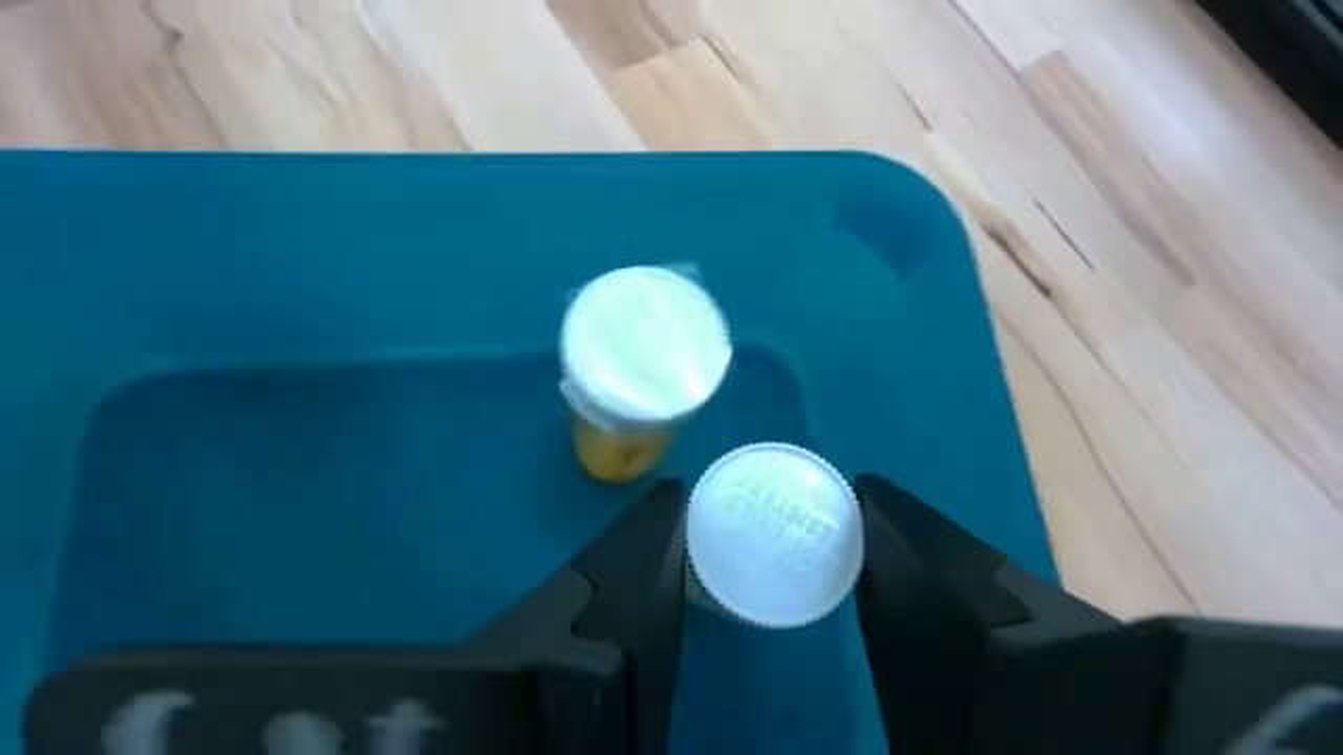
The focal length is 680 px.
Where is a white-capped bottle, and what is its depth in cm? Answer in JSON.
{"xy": [775, 533], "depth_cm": 9.9}
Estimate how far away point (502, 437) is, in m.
0.165
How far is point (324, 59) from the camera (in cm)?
19.1
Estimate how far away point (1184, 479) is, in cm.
19.6
